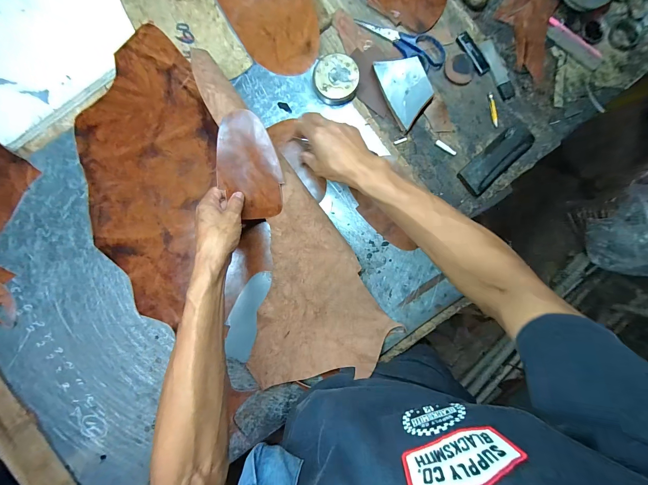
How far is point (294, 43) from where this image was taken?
0.481m

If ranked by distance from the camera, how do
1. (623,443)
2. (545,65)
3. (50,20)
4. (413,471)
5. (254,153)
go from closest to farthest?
(623,443), (413,471), (254,153), (50,20), (545,65)

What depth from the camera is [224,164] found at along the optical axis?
0.409 meters

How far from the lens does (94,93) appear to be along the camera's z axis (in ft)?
1.571

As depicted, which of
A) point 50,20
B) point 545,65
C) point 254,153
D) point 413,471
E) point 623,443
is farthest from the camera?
point 545,65

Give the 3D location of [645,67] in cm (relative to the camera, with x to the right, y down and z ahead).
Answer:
(61.0, -33.2, 52.6)

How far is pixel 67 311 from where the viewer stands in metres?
0.472

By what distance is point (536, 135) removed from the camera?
51.1cm

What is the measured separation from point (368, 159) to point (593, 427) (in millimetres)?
319

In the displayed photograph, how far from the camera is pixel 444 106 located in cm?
50.1

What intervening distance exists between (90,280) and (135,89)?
0.336 m

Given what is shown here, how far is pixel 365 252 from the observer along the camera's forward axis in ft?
1.564

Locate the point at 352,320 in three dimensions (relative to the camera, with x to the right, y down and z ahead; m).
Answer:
(0.049, 0.132, 0.470)

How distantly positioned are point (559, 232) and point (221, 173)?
1632mm

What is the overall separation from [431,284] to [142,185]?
0.522 meters

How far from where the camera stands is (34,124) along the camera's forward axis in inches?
18.29

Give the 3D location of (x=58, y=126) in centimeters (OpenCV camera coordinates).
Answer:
(-46.5, -20.3, 48.5)

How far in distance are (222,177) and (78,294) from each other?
0.332 metres

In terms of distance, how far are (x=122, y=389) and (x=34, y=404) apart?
5.56 inches

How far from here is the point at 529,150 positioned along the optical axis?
20.06 inches

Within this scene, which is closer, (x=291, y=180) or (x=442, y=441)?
(x=442, y=441)

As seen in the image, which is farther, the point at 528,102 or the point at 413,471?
the point at 528,102
